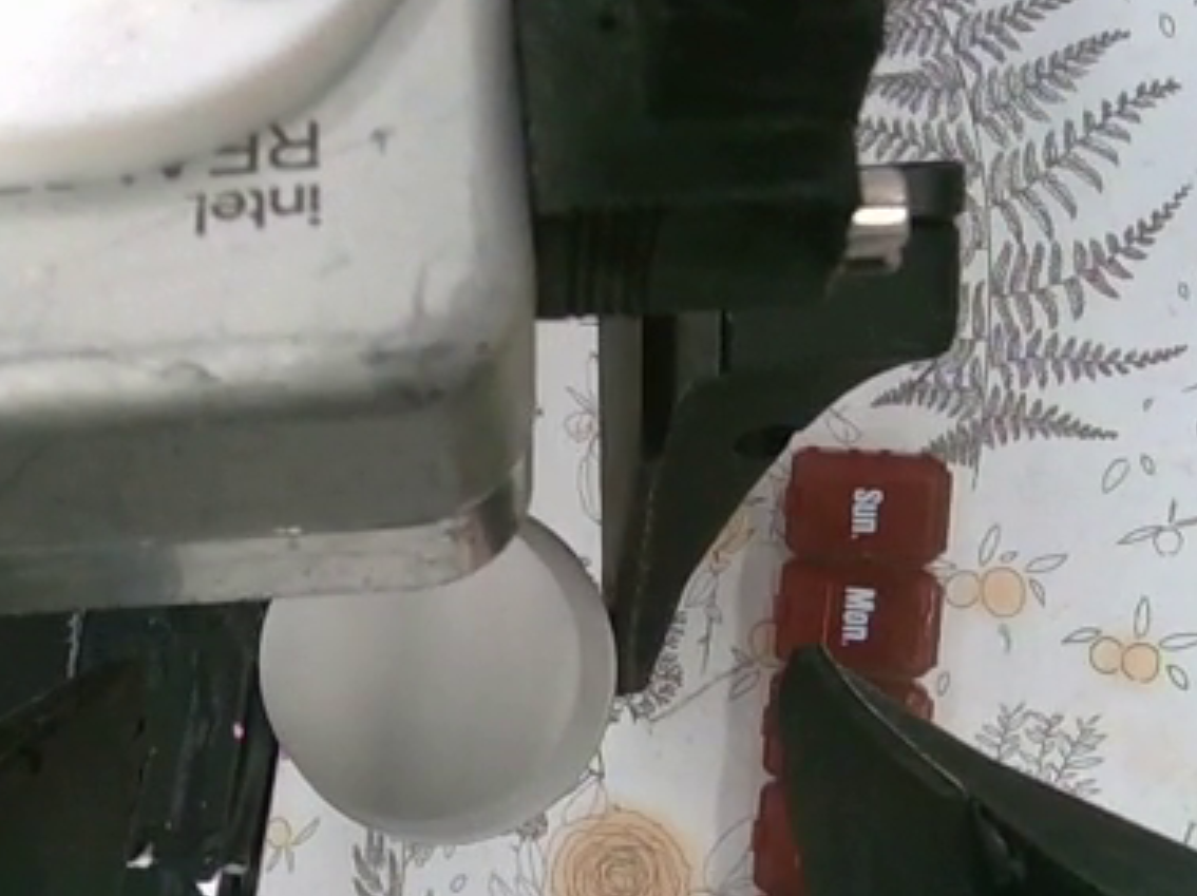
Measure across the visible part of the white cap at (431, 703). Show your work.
True span ≈ 4.2 cm
Endpoints: (286, 749), (612, 647)
Apparent span = √((612 − 286)² + (749 − 647)²) = 342 px
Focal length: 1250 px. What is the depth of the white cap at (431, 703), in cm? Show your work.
Distance from the camera = focal length × true span / apparent span = 1250 × 4.2 / 342 = 15.4 cm
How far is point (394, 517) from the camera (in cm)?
6.2
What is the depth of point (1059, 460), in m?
0.323
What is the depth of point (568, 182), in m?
0.057
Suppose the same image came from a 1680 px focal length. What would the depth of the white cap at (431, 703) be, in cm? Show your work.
Distance from the camera = focal length × true span / apparent span = 1680 × 4.2 / 342 = 20.6 cm
